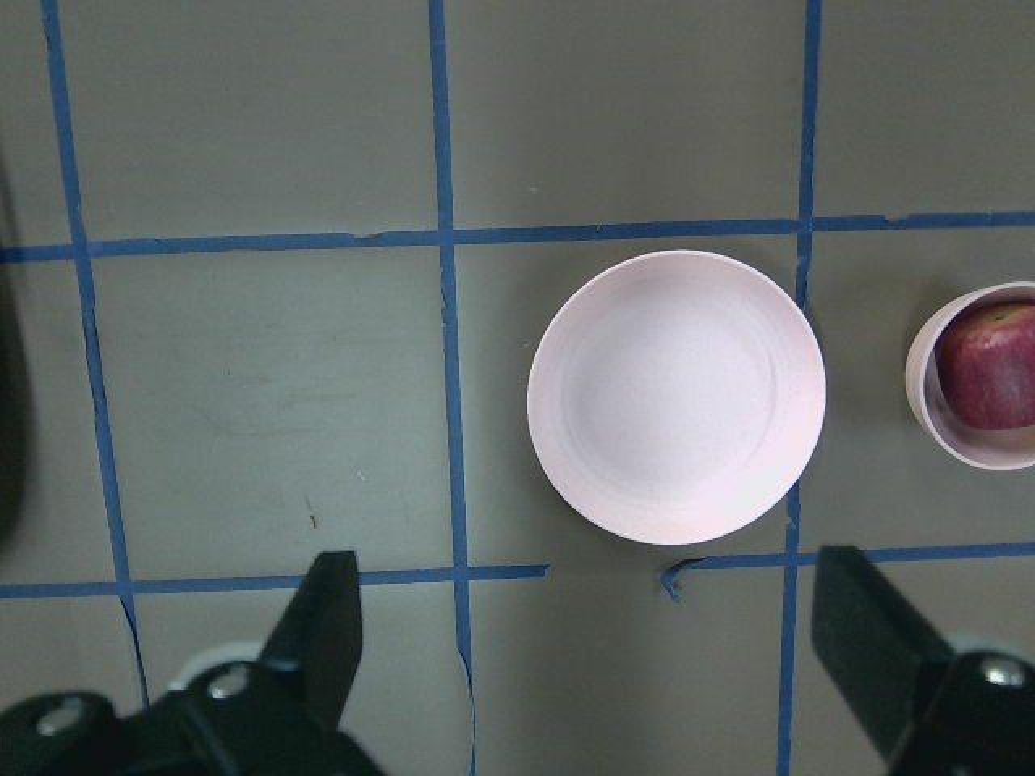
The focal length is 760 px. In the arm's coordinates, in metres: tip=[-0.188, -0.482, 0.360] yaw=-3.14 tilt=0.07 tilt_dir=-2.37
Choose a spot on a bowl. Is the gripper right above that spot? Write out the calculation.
Bowl: at (676, 380)
Spot straight below the gripper: (533, 364)
Offset right in the picture ≈ 0.098 m
Offset up in the picture ≈ -0.016 m
Picture right, in the arm's axes = (cos(yaw), sin(yaw)) = (cos(-3.14), sin(-3.14)) = (-1.000, -0.002)
Picture up, in the arm's axes = (-sin(yaw), cos(yaw)) = (0.002, -1.000)
Move = offset right * picture right + offset up * picture up = 0.098 * (-1.000, -0.002) + (-0.016) * (0.002, -1.000) = (-0.098, 0.016) m
Target = tip + move = (-0.188, -0.482) + (-0.098, 0.016) = (-0.286, -0.466) m
Distance to move = sqrt((-0.098)^2 + 0.016^2) = 0.099 m
Lined up (within 0.02 m)? 0.099 >= 0.02, so no
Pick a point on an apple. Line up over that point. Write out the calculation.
Apple: at (987, 348)
Spot straight below the gripper: (533, 364)
Offset right in the picture ≈ 0.279 m
Offset up in the picture ≈ 0.009 m
Picture right, in the arm's axes = (cos(yaw), sin(yaw)) = (cos(-3.14), sin(-3.14)) = (-1.000, -0.002)
Picture up, in the arm's axes = (-sin(yaw), cos(yaw)) = (0.002, -1.000)
Move = offset right * picture right + offset up * picture up = 0.279 * (-1.000, -0.002) + 0.009 * (0.002, -1.000) = (-0.279, -0.010) m
Target = tip + move = (-0.188, -0.482) + (-0.279, -0.010) = (-0.467, -0.492) m
Distance to move = sqrt((-0.279)^2 + (-0.010)^2) = 0.279 m
Already lined up (within 0.02 m)? 0.279 >= 0.02, so no
